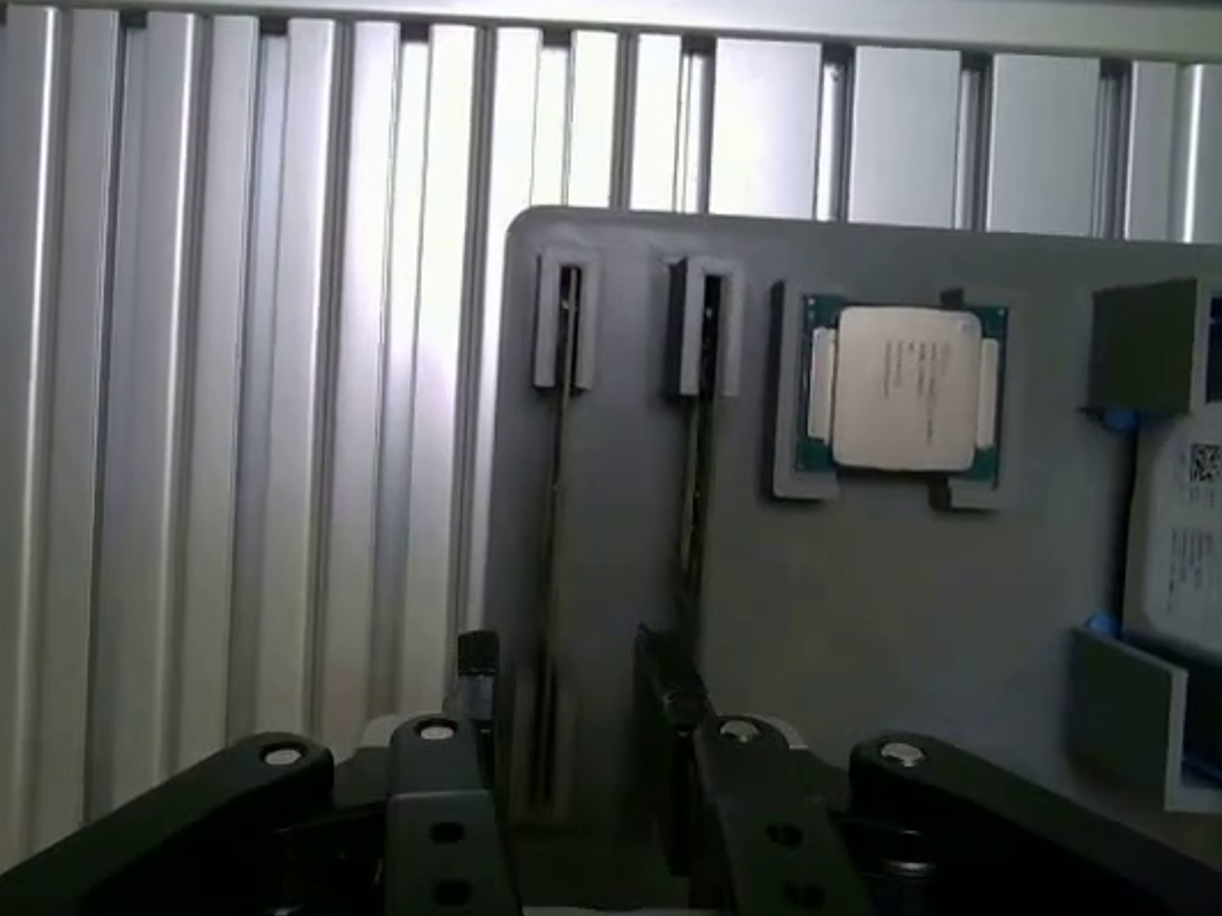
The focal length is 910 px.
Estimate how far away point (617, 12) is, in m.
0.254
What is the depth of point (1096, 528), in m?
0.245
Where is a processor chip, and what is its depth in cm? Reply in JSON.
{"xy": [905, 362], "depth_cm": 23.2}
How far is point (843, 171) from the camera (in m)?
0.255
